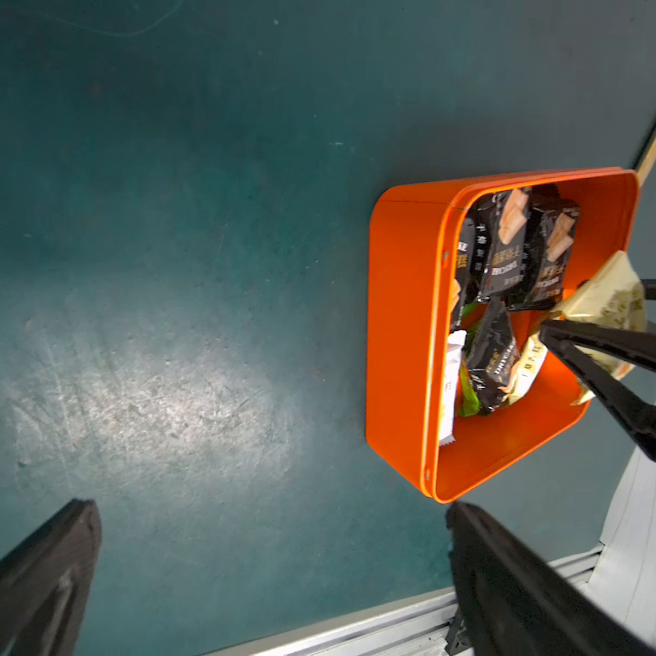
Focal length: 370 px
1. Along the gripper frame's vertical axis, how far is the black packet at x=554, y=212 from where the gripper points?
up by 3.7 centimeters
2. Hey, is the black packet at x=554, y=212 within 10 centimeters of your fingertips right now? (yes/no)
no
